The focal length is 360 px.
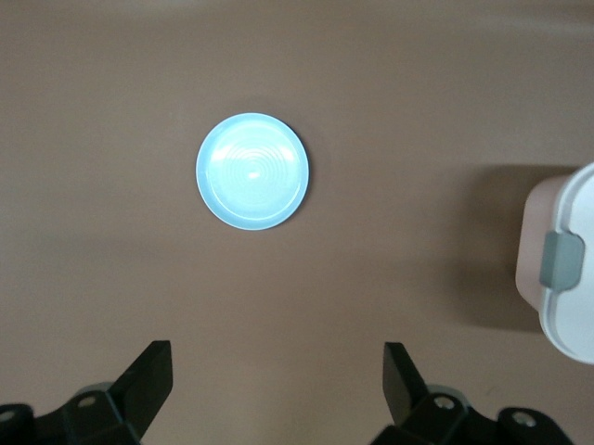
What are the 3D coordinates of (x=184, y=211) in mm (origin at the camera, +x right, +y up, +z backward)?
(-199, 25, -617)

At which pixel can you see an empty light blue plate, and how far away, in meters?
[252,171], 0.584 meters

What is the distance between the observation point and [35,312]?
686 millimetres

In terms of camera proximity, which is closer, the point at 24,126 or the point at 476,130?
the point at 476,130

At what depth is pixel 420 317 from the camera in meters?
0.584

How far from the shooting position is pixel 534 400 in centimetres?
57.6

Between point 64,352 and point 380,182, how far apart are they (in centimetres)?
67.4

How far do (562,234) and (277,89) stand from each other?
1.416 ft

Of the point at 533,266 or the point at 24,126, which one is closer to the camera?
the point at 533,266

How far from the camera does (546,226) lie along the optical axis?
17.17 inches

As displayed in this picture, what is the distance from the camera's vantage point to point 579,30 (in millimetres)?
498

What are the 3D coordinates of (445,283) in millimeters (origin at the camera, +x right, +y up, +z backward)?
(232, -90, -571)

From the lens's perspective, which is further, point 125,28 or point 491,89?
point 125,28

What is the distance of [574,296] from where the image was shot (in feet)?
1.316

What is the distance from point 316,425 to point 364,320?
0.712 ft

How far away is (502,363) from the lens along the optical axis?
57.5 centimetres

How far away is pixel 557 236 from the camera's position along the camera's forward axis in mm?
396

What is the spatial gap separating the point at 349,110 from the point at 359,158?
7.4cm
